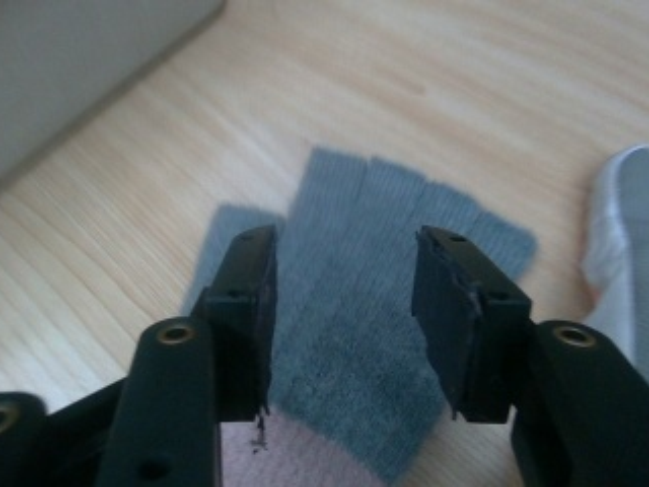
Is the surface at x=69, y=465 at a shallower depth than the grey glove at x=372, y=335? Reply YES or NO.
YES

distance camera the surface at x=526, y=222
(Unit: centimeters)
Somewhere near 17.8 centimeters.

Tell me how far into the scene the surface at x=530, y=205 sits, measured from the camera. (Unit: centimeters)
Its depth is about 18.2 centimeters.

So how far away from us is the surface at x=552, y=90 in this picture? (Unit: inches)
Somewhere near 8.2 inches.

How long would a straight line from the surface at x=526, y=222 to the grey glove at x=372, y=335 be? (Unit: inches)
Approximately 3.2 inches.

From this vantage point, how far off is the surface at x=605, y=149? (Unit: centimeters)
The camera is 19.4 centimeters from the surface at x=605, y=149.

